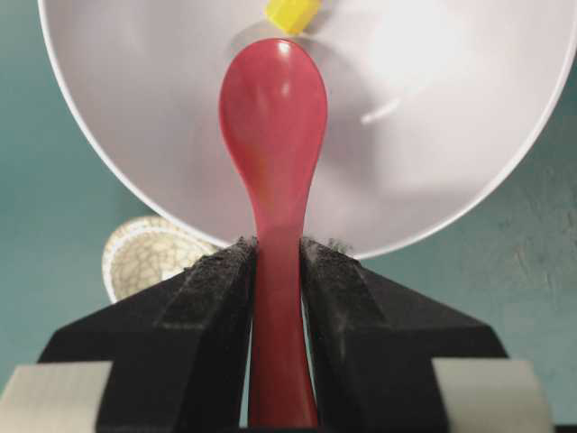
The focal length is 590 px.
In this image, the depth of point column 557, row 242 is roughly 10 in.
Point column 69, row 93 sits 7 in from the camera.
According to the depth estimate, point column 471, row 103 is 8 in from the camera.
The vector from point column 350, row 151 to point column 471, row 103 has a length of 2 in.
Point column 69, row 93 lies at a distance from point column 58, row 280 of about 6 in.
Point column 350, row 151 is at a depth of 9 in.
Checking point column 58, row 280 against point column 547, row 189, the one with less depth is point column 547, row 189.
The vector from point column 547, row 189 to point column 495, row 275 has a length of 2 in.
